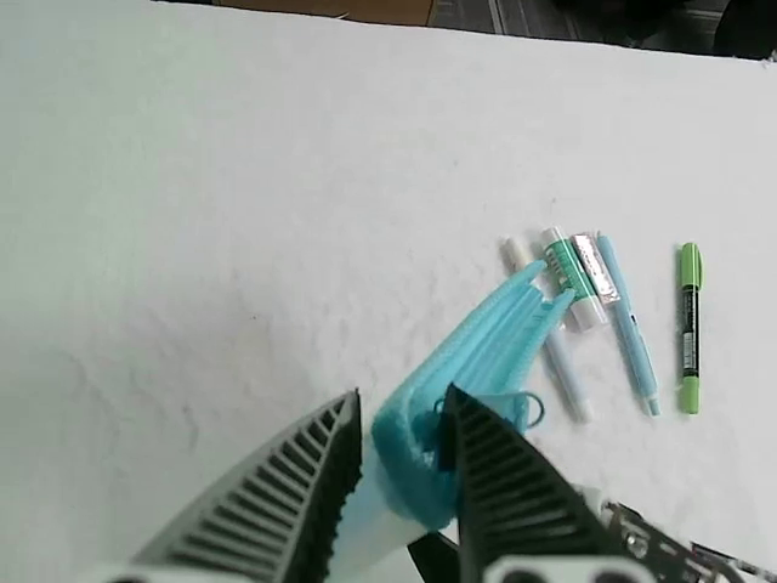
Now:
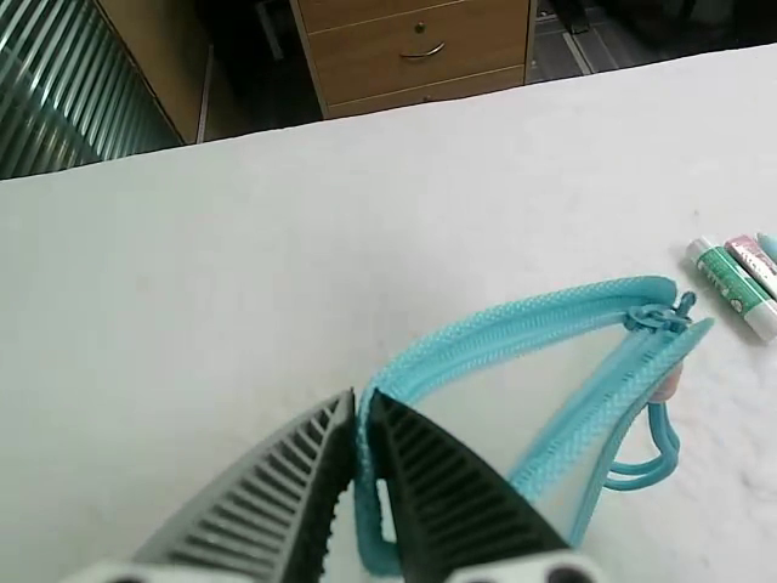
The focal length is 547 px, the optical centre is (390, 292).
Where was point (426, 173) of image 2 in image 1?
[324, 111]
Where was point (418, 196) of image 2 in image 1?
[312, 133]
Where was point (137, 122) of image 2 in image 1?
out of view
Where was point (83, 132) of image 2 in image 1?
out of view
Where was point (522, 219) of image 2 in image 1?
[407, 179]
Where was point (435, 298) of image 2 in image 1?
[312, 241]
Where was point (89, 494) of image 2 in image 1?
out of view
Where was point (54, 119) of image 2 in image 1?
out of view
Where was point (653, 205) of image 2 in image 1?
[522, 191]
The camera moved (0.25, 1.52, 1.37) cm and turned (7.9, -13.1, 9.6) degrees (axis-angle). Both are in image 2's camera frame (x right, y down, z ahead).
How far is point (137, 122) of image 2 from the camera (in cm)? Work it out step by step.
Same point in image 1: out of view, so can't triangulate
Depth by eye ≈ 105.1 cm
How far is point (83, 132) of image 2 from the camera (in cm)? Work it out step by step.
Same point in image 1: out of view, so can't triangulate
Depth by eye ≈ 89.9 cm
